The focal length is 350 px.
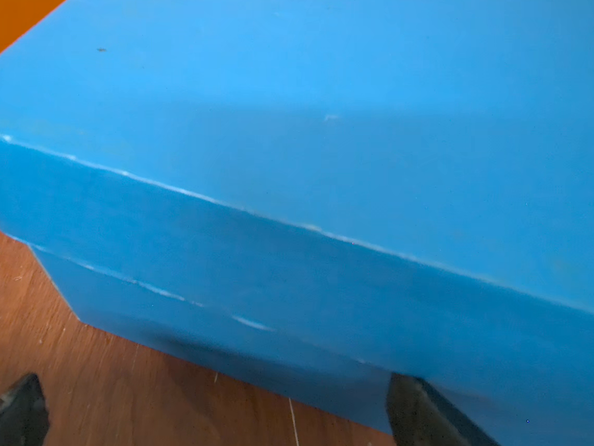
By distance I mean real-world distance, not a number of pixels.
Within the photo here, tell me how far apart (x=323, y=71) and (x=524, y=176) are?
4.9 cm

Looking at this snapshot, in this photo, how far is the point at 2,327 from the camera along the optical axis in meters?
0.14

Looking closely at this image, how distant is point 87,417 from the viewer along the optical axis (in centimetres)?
13.0

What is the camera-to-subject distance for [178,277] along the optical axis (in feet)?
0.28

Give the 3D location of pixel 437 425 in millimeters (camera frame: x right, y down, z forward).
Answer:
(29, 41, 89)

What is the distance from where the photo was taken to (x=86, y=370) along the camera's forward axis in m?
0.14

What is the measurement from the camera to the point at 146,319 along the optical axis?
0.409ft

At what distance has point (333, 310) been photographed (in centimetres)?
8.3

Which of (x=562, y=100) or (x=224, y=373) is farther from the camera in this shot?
(x=224, y=373)

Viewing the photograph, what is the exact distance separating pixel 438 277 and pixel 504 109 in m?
0.05

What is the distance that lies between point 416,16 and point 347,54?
33mm

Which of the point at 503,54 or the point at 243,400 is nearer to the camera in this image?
the point at 503,54

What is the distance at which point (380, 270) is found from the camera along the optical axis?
69mm

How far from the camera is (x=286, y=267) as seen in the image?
75 mm

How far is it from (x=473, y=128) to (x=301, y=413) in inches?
4.67

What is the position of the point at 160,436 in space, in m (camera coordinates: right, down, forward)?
(-0.054, 0.077, 0.134)

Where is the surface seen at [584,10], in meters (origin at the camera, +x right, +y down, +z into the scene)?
(0.092, -0.066, 0.133)

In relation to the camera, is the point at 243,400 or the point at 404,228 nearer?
the point at 404,228

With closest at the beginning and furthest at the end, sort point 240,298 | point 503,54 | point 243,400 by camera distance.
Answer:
point 240,298, point 503,54, point 243,400

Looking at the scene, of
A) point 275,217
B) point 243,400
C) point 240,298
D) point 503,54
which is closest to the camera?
point 275,217

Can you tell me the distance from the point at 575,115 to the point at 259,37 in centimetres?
7.9

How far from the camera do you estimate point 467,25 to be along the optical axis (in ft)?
0.38

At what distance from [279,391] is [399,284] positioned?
101 millimetres
